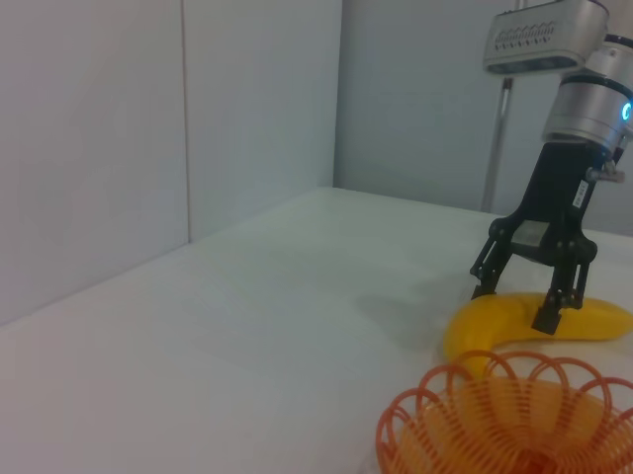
> What's the distance from my viewpoint to point (189, 361), in centimetres?
~44.4 cm
> At which pixel can you see a banana, and how far away, in centimetres?
(490, 331), 46.2 cm
> What's the distance from my viewpoint to point (519, 387), in centimetres?
~36.7 cm
> Does this frame include the basket?
yes
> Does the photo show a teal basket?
no
